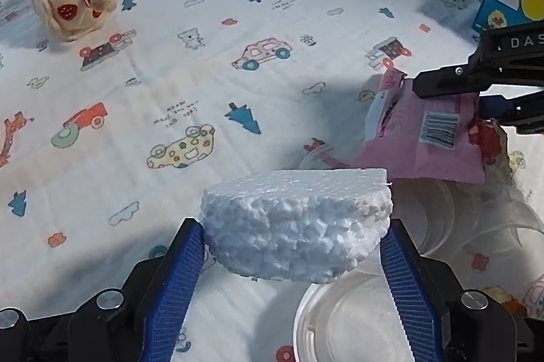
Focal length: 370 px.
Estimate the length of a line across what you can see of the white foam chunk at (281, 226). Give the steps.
Actual span ≈ 5.5 cm
Opposite edges: (204, 228), (388, 225)
Span in the image = √((388 - 204)² + (228 - 225)²) = 184 px
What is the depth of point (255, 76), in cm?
28.6
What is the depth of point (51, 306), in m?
0.156
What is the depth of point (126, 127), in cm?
23.8
